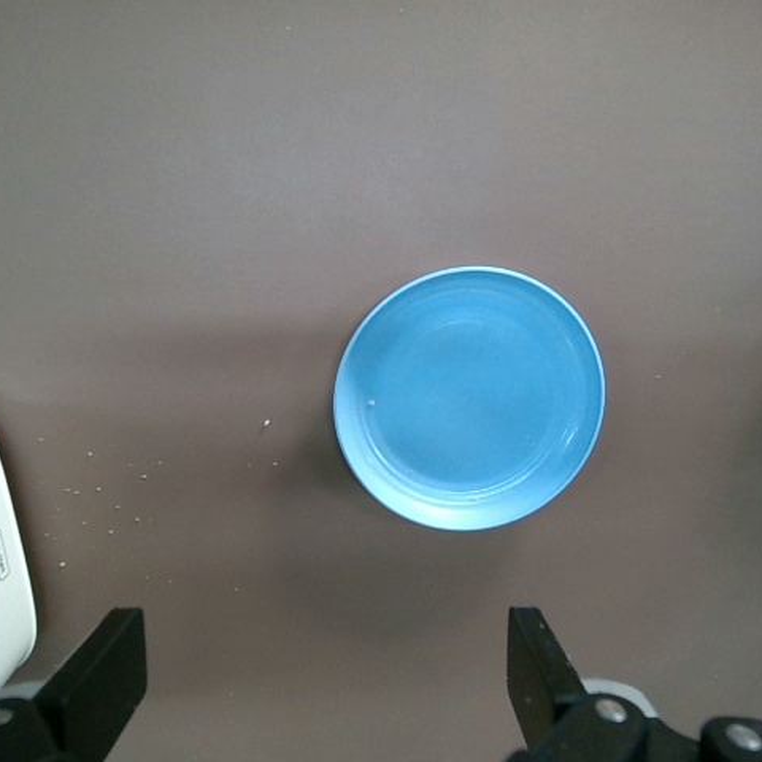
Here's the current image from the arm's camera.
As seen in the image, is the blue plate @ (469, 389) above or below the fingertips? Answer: Above
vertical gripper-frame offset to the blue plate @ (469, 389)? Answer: Up by 1.3 inches
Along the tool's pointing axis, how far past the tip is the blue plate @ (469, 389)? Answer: 12.0 inches
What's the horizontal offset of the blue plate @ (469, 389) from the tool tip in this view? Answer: Right by 3.4 inches
